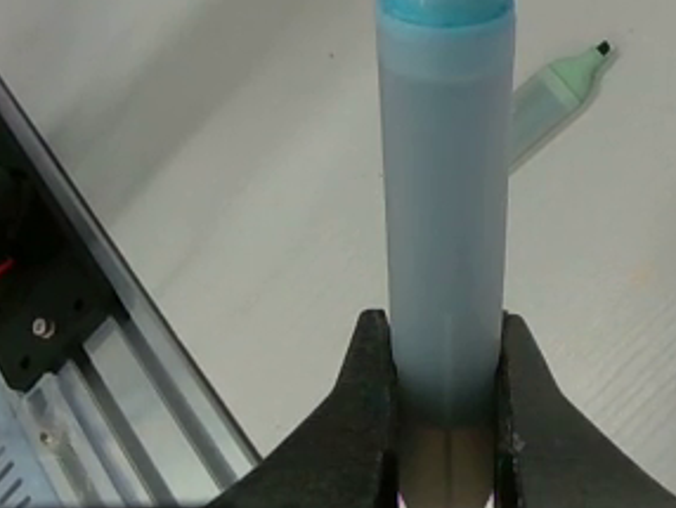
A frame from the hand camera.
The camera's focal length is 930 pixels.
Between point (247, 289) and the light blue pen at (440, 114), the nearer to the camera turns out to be the light blue pen at (440, 114).
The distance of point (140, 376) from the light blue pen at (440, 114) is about 39 cm.
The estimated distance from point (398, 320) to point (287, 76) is 37 cm.
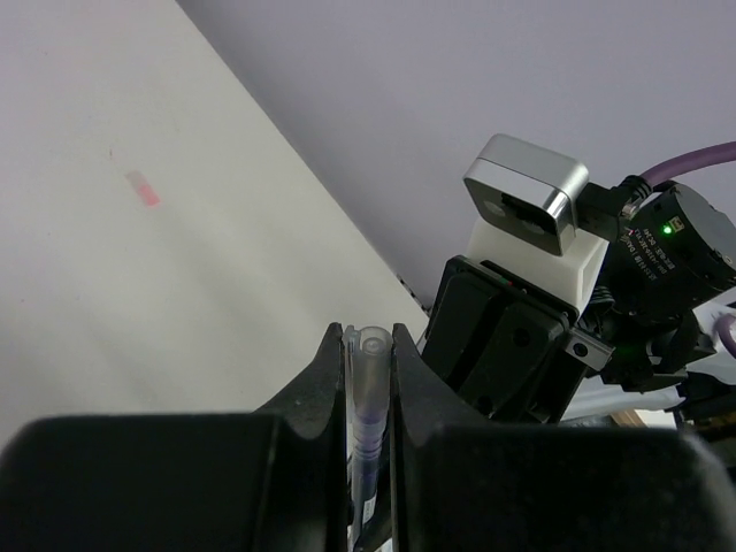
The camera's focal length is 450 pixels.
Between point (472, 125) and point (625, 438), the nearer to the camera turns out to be point (625, 438).
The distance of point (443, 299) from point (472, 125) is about 53 cm.
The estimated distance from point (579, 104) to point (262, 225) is 45 cm.
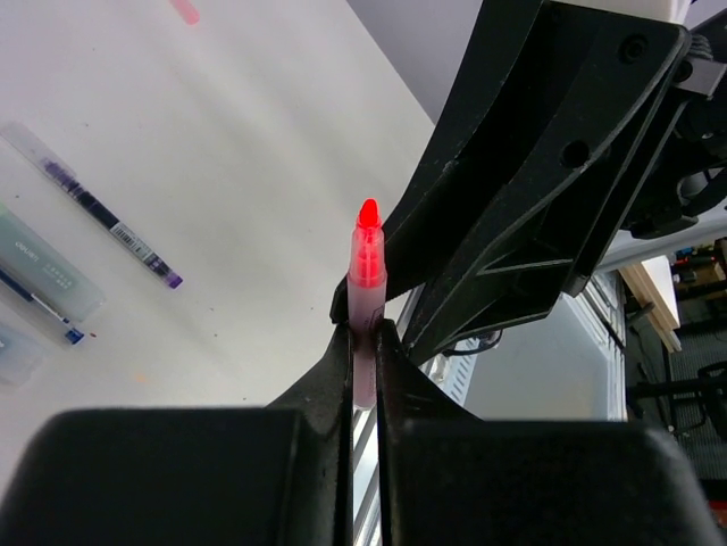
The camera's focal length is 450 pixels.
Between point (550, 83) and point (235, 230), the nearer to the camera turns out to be point (550, 83).
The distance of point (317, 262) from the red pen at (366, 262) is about 31 cm.
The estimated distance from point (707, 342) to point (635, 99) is 461 cm.
